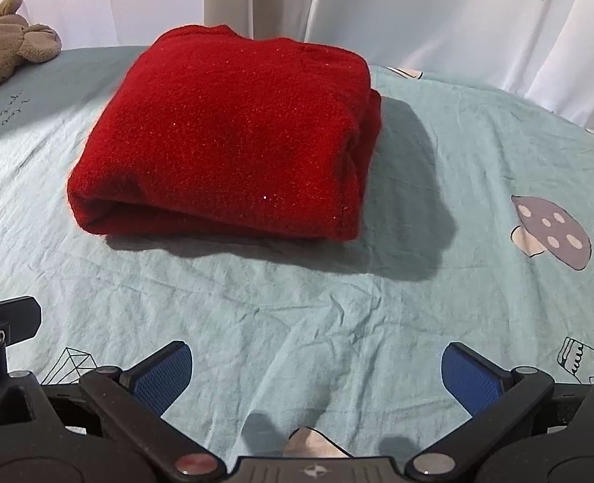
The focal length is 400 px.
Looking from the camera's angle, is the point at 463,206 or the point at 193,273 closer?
the point at 193,273

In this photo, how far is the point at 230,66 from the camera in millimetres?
310

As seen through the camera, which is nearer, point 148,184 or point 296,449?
point 296,449

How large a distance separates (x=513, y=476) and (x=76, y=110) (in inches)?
20.92

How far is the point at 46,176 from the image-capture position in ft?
1.154

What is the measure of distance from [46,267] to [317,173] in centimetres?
22.9

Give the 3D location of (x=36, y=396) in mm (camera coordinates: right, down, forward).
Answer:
(-57, 33, 69)

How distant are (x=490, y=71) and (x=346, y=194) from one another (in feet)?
1.446

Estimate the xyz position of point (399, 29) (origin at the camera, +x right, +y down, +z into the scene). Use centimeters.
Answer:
(14.2, -30.4, 50.3)

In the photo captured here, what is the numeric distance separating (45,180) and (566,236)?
53.1 cm

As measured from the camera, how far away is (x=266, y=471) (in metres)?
0.055

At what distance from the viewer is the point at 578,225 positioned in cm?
35.1

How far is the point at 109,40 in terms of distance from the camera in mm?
578

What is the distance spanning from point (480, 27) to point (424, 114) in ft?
0.623

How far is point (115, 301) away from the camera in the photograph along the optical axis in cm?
26.6

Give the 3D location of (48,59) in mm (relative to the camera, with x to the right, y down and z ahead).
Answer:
(-416, -304, 524)

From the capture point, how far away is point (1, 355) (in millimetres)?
88

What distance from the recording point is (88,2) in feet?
1.712

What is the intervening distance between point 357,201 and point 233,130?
0.320 feet

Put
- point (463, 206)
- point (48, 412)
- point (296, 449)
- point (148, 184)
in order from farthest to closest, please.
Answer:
1. point (463, 206)
2. point (148, 184)
3. point (296, 449)
4. point (48, 412)

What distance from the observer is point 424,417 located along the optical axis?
222mm

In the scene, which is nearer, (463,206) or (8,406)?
(8,406)

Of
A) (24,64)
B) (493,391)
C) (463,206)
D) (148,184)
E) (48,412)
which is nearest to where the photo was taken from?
(48,412)
